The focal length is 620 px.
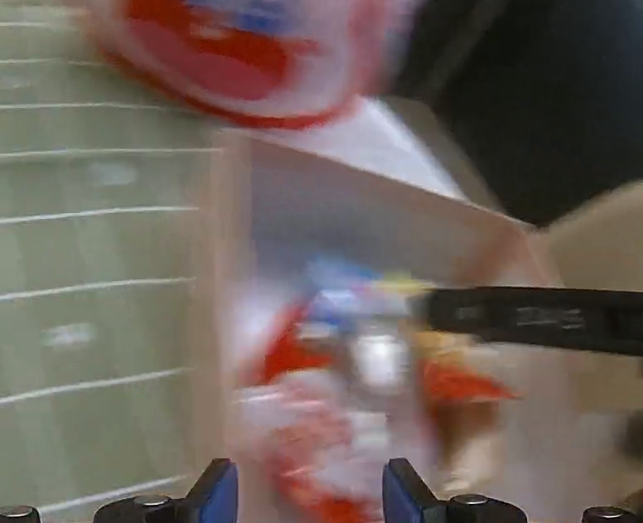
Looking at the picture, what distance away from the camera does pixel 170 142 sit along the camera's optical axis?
14.67 inches

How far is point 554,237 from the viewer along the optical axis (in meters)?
0.72

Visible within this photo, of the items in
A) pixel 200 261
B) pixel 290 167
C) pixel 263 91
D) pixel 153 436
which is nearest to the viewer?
pixel 153 436

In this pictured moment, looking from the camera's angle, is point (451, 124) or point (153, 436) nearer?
point (153, 436)

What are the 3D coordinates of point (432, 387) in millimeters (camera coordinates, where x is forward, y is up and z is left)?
(295, -61, -55)

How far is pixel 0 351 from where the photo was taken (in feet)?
0.78

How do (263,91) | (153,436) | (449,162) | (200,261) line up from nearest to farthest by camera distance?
1. (153,436)
2. (200,261)
3. (263,91)
4. (449,162)

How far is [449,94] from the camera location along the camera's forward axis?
2422 millimetres

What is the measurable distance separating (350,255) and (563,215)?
6.101ft

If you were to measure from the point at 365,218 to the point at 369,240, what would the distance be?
17 mm

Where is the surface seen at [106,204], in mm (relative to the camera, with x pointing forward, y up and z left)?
(317, 32, 114)

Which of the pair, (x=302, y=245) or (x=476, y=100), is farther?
(x=476, y=100)

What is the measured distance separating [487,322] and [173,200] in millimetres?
200

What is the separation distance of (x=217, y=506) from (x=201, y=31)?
1.053ft

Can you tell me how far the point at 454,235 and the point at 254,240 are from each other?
121 mm

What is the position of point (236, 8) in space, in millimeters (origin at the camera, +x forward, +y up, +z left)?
(352, 154, 50)

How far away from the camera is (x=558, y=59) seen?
78.78 inches

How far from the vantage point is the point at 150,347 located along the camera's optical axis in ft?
0.90

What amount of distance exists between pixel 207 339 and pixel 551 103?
6.841 feet

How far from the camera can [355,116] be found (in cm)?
47.1

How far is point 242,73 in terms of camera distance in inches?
14.94

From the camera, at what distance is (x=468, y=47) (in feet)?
7.55
